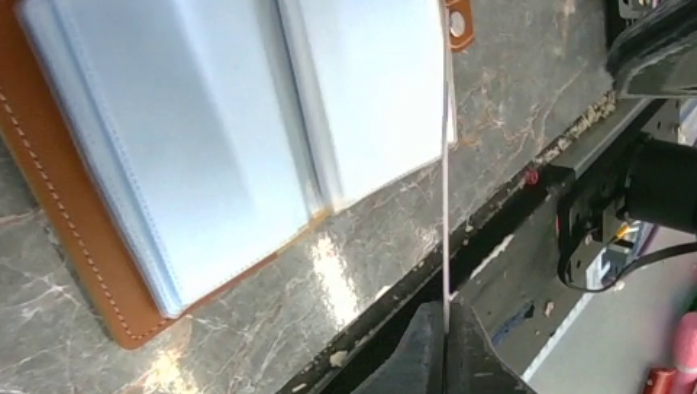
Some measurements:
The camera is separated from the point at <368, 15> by 8.7 inches.
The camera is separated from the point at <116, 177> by 7.0 inches.
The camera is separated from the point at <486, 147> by 12.5 inches.
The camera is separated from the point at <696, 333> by 26.5 inches.
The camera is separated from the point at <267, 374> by 9.7 inches.
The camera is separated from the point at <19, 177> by 6.7 inches.
